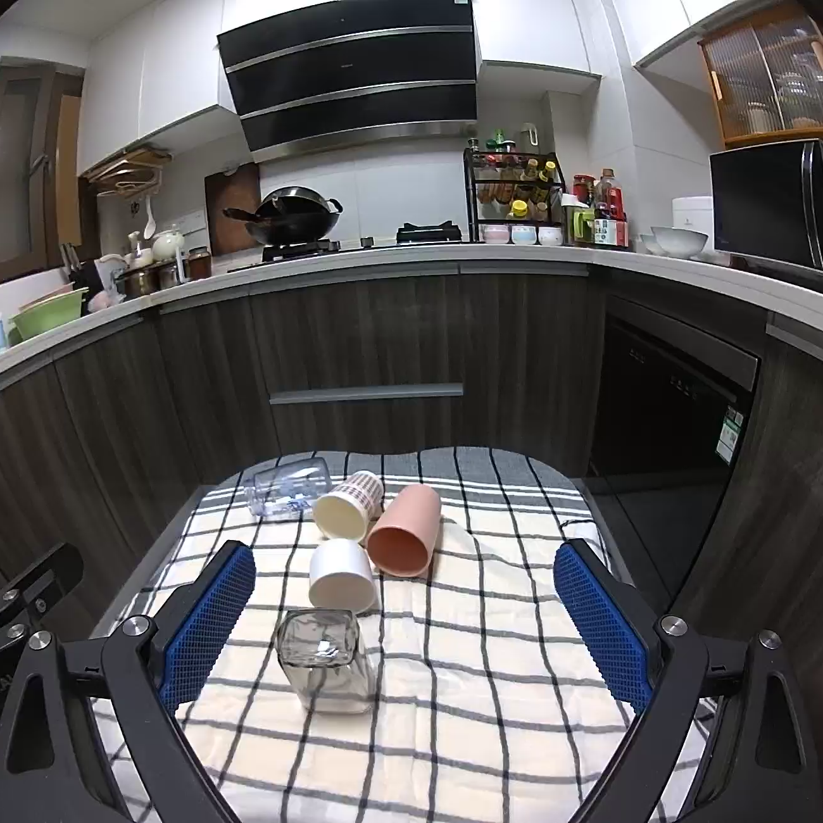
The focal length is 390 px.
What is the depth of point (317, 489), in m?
0.531
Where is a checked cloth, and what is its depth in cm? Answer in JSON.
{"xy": [494, 718], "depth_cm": 26.5}
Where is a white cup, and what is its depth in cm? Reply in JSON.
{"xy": [340, 564], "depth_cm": 37.1}
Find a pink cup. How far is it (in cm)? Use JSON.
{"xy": [399, 544], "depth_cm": 44.5}
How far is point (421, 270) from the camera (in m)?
0.968
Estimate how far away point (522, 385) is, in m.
1.098
